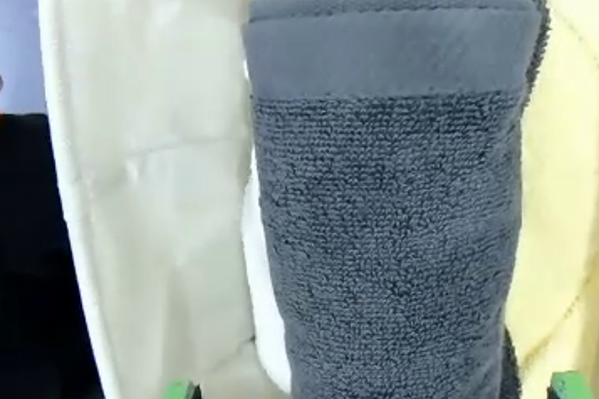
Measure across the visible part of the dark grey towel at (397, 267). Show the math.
Real size ~ 7.0 cm
Endpoints: (271, 279), (515, 257)
Apparent size = sqrt((515 - 271)**2 + (279 - 257)**2) = 245 px
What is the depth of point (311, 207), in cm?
15.3
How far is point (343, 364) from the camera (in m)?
0.17
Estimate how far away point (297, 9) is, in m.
0.14
